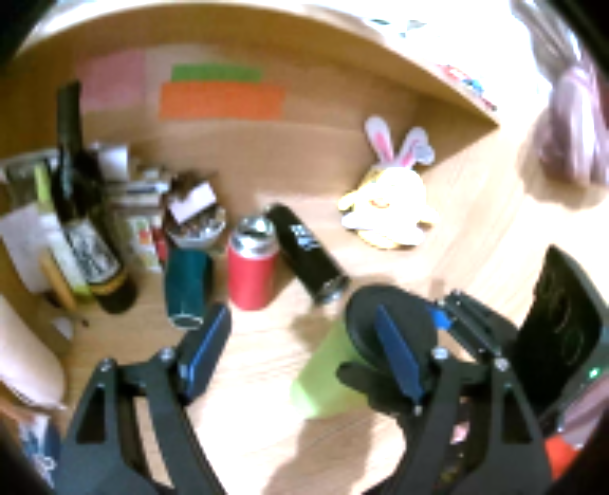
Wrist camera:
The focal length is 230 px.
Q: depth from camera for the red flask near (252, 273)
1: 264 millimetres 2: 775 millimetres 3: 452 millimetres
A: 1
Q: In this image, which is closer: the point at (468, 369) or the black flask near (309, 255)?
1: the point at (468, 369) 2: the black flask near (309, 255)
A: 1
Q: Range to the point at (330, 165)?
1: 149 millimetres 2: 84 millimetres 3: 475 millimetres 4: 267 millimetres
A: 3
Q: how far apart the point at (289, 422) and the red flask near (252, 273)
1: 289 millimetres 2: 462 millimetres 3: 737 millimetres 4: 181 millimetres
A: 4
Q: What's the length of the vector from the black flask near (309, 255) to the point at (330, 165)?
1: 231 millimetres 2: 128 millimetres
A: 1
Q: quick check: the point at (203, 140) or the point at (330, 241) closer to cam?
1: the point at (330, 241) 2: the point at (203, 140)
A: 2
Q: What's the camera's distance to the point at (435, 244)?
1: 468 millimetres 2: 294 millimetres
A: 1
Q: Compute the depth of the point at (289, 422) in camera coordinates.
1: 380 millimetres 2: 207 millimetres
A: 2
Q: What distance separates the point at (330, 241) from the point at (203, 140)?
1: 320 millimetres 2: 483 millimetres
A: 1
